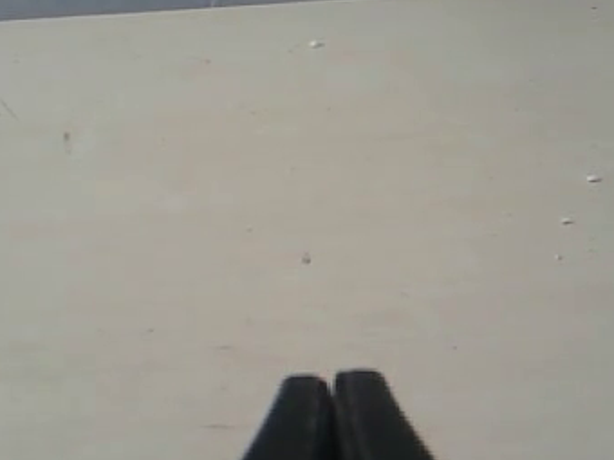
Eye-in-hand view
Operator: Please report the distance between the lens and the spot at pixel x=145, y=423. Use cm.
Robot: I'd estimate 33.5 centimetres.
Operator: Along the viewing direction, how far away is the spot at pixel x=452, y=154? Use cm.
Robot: It's about 47.2 centimetres away.
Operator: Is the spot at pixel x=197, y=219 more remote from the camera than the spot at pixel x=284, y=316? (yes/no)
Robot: yes
